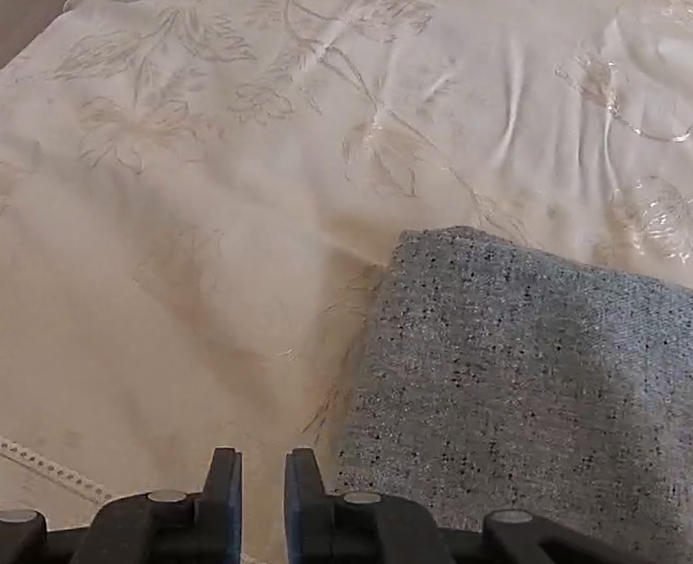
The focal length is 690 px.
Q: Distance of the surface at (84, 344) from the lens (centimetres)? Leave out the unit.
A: 26.8
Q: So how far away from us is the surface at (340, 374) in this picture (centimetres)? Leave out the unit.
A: 26.6
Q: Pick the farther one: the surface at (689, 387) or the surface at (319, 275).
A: surface at (319, 275)
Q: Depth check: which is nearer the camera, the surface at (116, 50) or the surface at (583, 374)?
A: surface at (583, 374)
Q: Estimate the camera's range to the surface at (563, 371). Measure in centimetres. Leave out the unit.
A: 24.4
